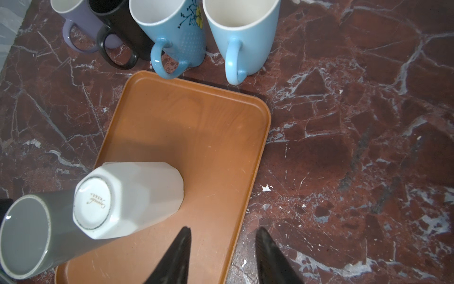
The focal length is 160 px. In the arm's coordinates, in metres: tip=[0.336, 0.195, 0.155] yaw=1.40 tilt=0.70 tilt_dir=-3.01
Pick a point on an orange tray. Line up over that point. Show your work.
Orange tray: pixel (193, 125)
Going straight down, the gripper lands at: (243, 201)
Gap right in the picture ≈ -0.080 m
Gap up in the picture ≈ 0.110 m
Picture right, in the arm's axes = (cos(yaw), sin(yaw)) = (cos(1.40), sin(1.40)) = (0.170, 0.985)
Picture up, in the arm's axes = (-sin(yaw), cos(yaw)) = (-0.985, 0.170)
Move = gap right · picture right + gap up · picture up = -0.080 · (0.170, 0.985) + 0.110 · (-0.985, 0.170) = (-0.122, -0.060) m
Goal = tip + move = (0.336, 0.195) + (-0.122, -0.060) = (0.214, 0.135) m
Length of the move = √((-0.122)² + (-0.060)²) = 0.136 m
Lined up before moving (within 0.02 m)? 0.136 ≥ 0.02, so no
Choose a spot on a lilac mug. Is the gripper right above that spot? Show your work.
Lilac mug: pixel (73, 10)
Going straight down, the gripper lands at: (243, 201)
Gap right in the picture ≈ -0.249 m
Gap up in the picture ≈ 0.274 m
Picture right, in the arm's axes = (cos(yaw), sin(yaw)) = (cos(1.40), sin(1.40)) = (0.170, 0.985)
Picture up, in the arm's axes = (-sin(yaw), cos(yaw)) = (-0.985, 0.170)
Move = gap right · picture right + gap up · picture up = -0.249 · (0.170, 0.985) + 0.274 · (-0.985, 0.170) = (-0.312, -0.199) m
Goal = tip + move = (0.336, 0.195) + (-0.312, -0.199) = (0.024, -0.004) m
Length of the move = √((-0.312)² + (-0.199)²) = 0.370 m
Lined up (within 0.02 m)? 0.370 ≥ 0.02, so no
